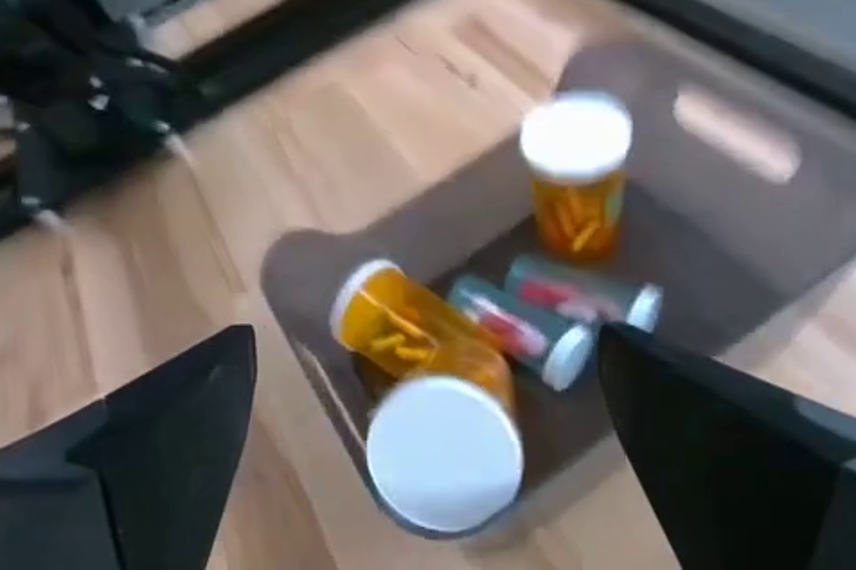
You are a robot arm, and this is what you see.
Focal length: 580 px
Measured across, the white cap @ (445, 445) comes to 0.045 metres.
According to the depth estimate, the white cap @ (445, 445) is 0.164 metres from the camera.
